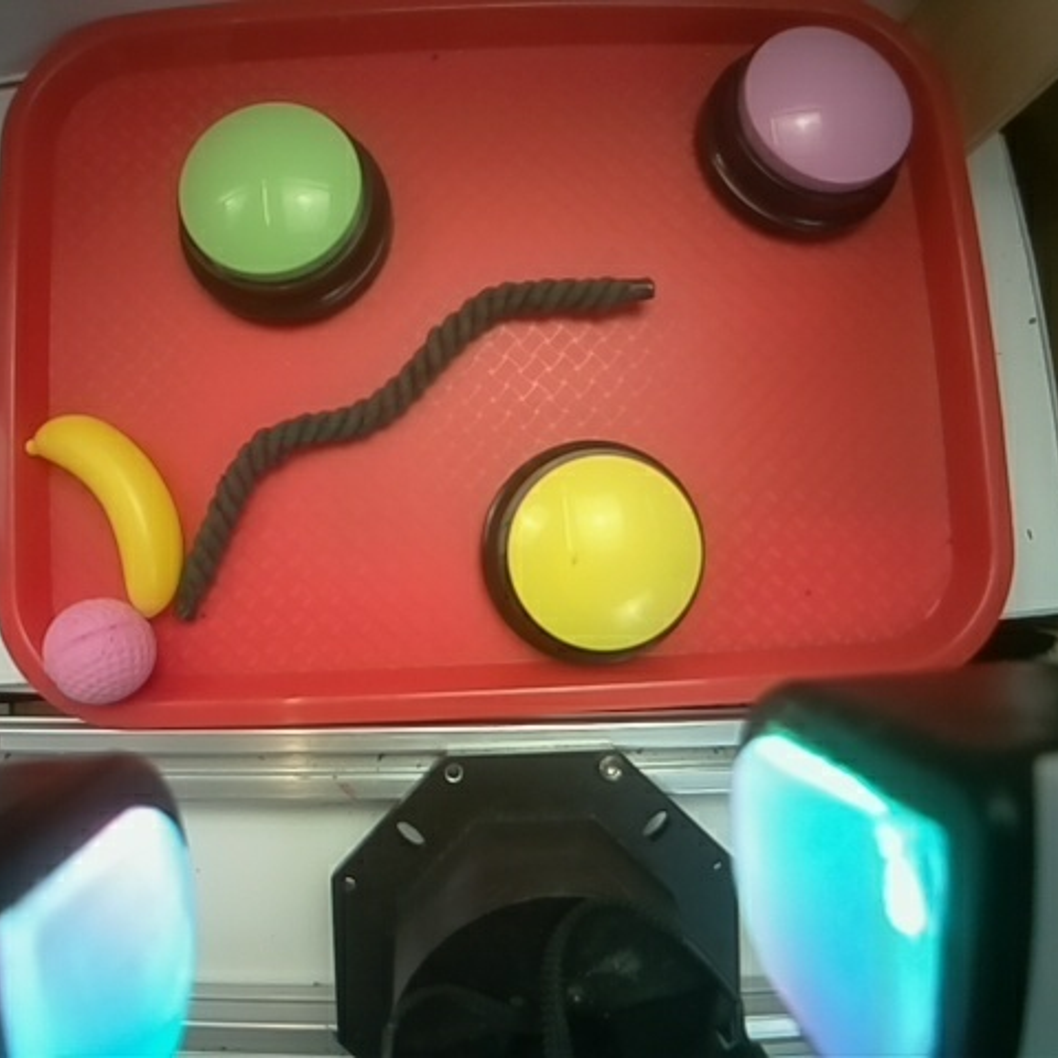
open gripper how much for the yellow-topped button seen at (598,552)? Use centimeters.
about 7.8 cm
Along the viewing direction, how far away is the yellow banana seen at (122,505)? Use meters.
about 0.273 m
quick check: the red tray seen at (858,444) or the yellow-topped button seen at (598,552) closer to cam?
the yellow-topped button
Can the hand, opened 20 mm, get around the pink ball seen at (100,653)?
no
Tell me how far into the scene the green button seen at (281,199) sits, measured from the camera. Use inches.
about 10.6 in
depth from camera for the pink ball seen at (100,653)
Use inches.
about 10.4 in
